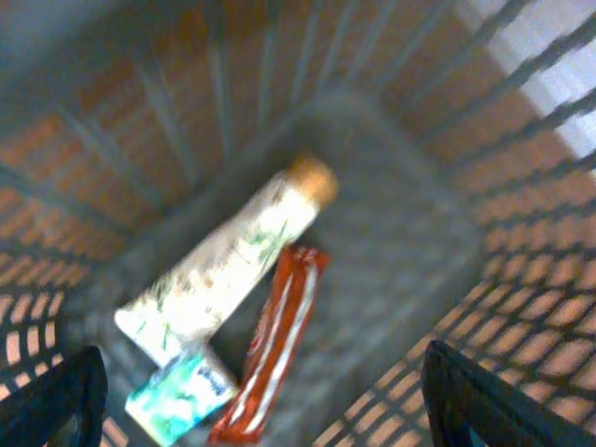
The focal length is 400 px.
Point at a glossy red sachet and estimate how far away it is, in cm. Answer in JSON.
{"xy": [276, 342], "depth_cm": 34.1}
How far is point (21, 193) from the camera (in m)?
0.193
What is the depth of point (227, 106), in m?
0.265
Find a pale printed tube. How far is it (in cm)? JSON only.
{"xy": [222, 273], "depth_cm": 33.8}
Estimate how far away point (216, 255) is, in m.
0.342
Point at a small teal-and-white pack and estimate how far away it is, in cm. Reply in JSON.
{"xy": [179, 391], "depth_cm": 31.6}
